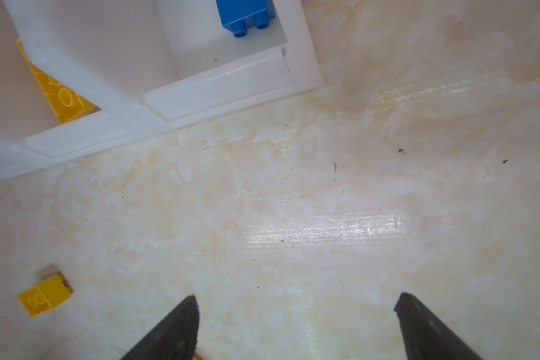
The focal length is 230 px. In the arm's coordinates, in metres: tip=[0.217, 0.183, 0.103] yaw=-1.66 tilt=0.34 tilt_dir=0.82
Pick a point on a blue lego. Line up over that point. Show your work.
Blue lego: at (245, 7)
Spot straight below the gripper: (326, 213)
Gap right in the image ~ -0.050 m
Gap up in the image ~ 0.130 m
Image right, in the arm's axes = (cos(yaw), sin(yaw)) = (cos(-1.66), sin(-1.66)) = (-0.089, -0.996)
Image up, in the arm's axes = (-sin(yaw), cos(yaw)) = (0.996, -0.089)
Move = gap right * image right + gap up * image up = -0.050 * (-0.089, -0.996) + 0.130 * (0.996, -0.089) = (0.134, 0.038) m
Goal = tip + move = (0.217, 0.183) + (0.134, 0.038) = (0.351, 0.221) m
Length of the move = sqrt(0.134**2 + 0.038**2) = 0.139 m
Lined up to begin with (within 0.02 m)? 0.139 >= 0.02, so no
